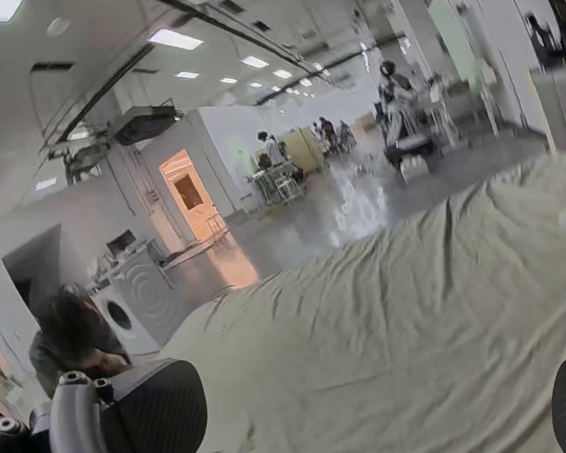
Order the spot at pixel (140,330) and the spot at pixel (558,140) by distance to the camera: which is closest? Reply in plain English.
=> Pretty sure it's the spot at pixel (558,140).
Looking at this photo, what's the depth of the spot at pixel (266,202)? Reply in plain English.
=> Its depth is about 6967 millimeters.
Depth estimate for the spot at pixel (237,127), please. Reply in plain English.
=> About 7575 millimeters.
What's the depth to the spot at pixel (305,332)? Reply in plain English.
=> 853 millimeters from the camera.
